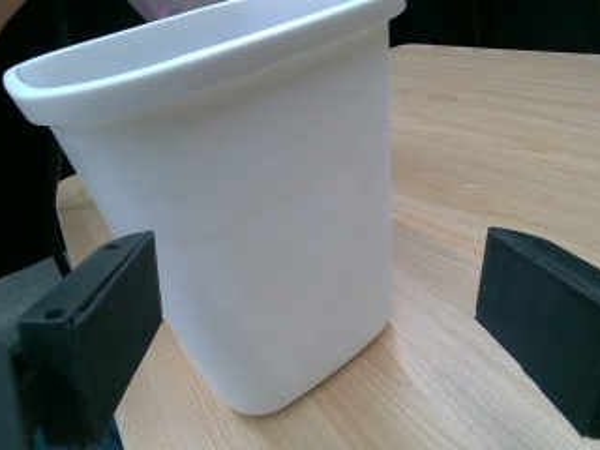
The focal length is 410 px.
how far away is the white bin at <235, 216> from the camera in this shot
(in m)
about 0.127 meters
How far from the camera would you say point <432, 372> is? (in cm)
about 19.2 centimeters
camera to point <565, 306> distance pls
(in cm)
about 7.4 centimeters
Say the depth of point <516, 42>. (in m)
about 1.477 meters
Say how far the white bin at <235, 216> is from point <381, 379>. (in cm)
about 11.7 centimeters
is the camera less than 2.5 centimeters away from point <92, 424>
nope
